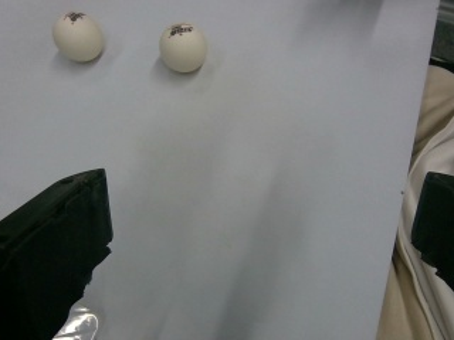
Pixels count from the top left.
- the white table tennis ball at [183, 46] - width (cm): 3.8
